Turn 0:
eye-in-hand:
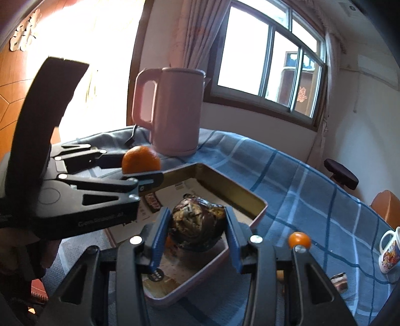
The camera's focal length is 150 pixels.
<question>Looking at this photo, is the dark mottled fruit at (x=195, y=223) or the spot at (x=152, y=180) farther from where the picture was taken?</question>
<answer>The spot at (x=152, y=180)</answer>
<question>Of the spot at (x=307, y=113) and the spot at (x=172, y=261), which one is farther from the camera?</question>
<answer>The spot at (x=307, y=113)</answer>
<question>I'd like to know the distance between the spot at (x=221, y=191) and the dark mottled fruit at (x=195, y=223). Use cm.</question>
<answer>18.3 cm</answer>
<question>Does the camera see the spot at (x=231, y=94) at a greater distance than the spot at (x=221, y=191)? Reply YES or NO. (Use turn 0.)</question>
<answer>YES</answer>
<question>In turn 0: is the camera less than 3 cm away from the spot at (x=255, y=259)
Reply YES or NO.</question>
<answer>NO</answer>
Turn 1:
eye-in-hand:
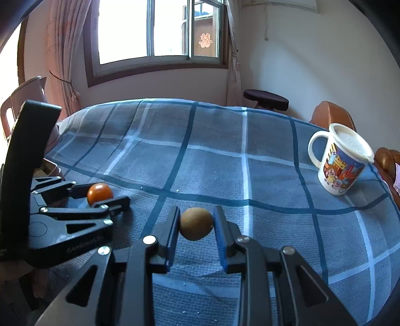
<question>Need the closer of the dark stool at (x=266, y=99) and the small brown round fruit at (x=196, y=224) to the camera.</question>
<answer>The small brown round fruit</answer>
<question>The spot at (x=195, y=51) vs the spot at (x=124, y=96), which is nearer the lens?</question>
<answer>The spot at (x=124, y=96)</answer>
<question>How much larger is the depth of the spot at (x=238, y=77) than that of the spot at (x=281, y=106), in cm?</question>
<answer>37.0 cm</answer>
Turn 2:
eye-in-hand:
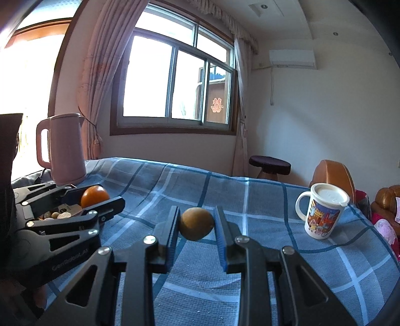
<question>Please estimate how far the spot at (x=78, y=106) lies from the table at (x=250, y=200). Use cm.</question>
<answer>122.0 cm</answer>
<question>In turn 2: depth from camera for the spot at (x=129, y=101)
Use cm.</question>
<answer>119.6 cm</answer>
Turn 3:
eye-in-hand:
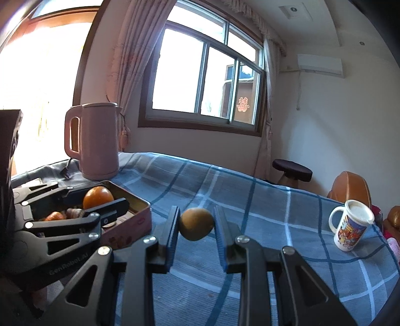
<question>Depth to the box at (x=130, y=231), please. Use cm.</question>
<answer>20.6 cm</answer>
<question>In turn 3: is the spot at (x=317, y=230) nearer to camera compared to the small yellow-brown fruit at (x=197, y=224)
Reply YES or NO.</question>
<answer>NO</answer>
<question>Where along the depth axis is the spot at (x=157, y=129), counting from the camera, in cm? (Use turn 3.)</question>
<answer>124.1 cm</answer>
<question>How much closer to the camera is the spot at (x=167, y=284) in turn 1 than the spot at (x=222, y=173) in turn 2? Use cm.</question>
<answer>226.1 cm</answer>
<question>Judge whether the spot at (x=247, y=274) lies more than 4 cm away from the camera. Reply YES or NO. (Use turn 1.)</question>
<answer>YES</answer>
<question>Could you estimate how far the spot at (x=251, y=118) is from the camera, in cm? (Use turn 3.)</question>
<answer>217.9 cm</answer>
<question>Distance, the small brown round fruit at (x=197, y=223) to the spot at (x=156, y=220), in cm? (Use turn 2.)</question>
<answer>20.2 cm</answer>
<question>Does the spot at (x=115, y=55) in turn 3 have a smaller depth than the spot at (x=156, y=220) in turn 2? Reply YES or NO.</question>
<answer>NO</answer>
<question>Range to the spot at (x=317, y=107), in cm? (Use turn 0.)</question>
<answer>154.4 cm</answer>
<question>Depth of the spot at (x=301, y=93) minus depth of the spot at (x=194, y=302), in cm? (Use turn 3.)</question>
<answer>164.7 cm</answer>
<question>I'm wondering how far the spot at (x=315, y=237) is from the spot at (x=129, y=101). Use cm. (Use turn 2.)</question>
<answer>150.2 cm</answer>
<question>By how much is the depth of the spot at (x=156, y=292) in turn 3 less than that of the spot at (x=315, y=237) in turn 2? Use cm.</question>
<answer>8.4 cm</answer>
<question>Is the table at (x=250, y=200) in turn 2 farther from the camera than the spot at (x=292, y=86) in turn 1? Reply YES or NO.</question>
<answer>NO</answer>
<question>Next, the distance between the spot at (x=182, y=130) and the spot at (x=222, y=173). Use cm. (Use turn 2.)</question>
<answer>105.3 cm</answer>
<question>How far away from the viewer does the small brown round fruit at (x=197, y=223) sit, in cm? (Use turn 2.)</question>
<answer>10.1 cm</answer>
